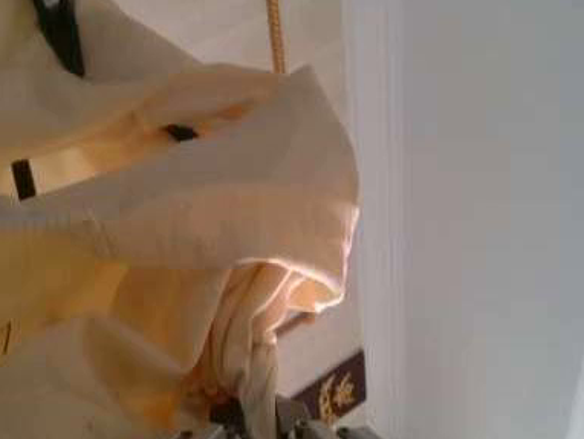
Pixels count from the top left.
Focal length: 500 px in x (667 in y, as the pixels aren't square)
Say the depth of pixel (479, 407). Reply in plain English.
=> In this image, the depth of pixel (479, 407) is roughly 241.5 cm.
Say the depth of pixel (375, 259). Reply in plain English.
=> In this image, the depth of pixel (375, 259) is roughly 256.8 cm.
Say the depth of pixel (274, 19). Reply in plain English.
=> In this image, the depth of pixel (274, 19) is roughly 186.4 cm.
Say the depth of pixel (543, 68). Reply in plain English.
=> In this image, the depth of pixel (543, 68) is roughly 159.0 cm.
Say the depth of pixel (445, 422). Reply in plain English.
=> In this image, the depth of pixel (445, 422) is roughly 269.7 cm.
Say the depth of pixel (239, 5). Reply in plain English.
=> In this image, the depth of pixel (239, 5) is roughly 178.4 cm.
